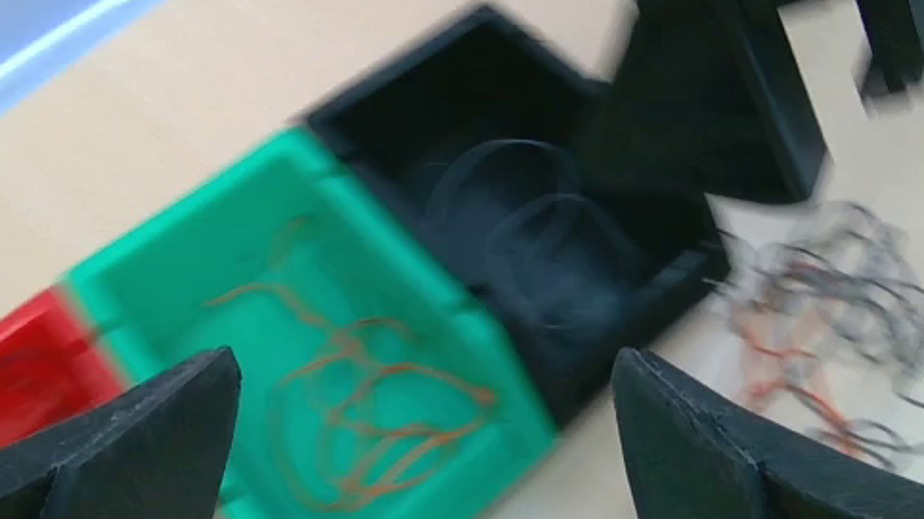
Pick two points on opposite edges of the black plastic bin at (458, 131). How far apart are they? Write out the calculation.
Actual size ≈ 17.8 cm
Edge pixels: (412, 50), (653, 337)
Size in the image = √((653 − 412)² + (337 − 50)²) = 375 px
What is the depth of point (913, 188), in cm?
40.2
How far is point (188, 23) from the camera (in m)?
0.488
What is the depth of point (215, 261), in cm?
35.2
